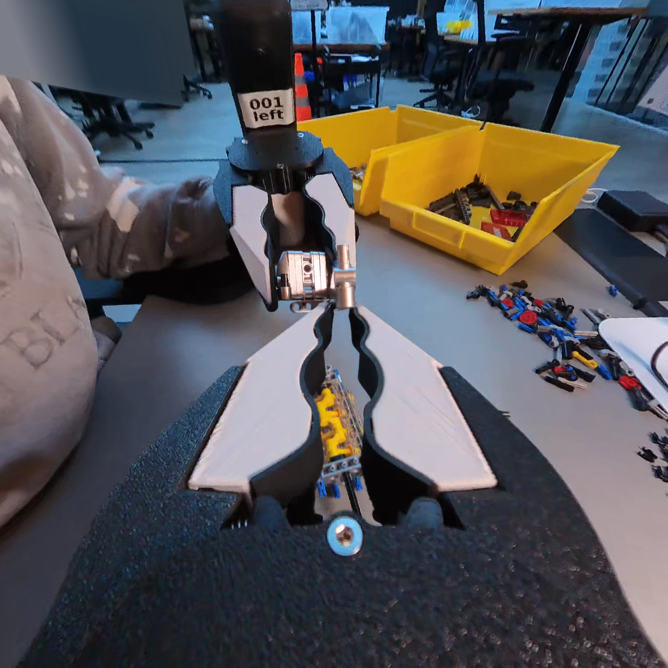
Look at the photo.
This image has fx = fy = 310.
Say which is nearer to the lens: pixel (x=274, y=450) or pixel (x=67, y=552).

Going with pixel (x=274, y=450).

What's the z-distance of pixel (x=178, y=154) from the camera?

Approximately 118.0in.

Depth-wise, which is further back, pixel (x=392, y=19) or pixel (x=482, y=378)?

Pixel (x=392, y=19) is further.

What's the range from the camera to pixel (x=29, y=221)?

The camera is 9.7in from pixel (x=29, y=221).

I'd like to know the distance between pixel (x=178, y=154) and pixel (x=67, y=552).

Straight line: 141.0in.

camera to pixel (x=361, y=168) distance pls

About 26.3in from the camera.

